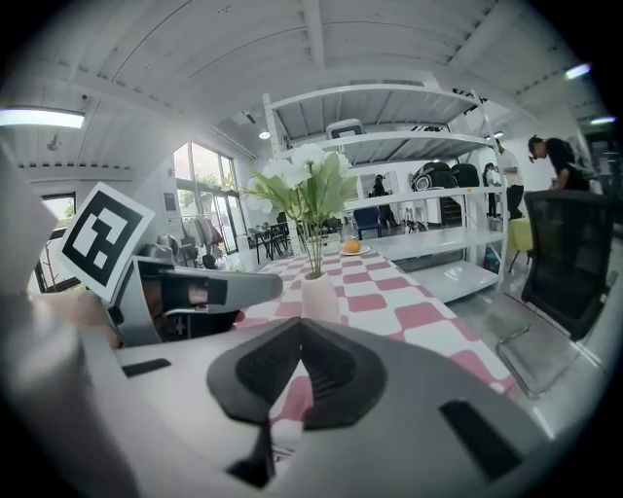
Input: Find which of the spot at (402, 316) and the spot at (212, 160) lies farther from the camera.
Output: the spot at (212, 160)
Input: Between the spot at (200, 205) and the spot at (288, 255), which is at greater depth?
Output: the spot at (200, 205)
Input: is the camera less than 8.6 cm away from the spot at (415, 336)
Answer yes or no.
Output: no
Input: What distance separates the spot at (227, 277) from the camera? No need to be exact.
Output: 11 cm
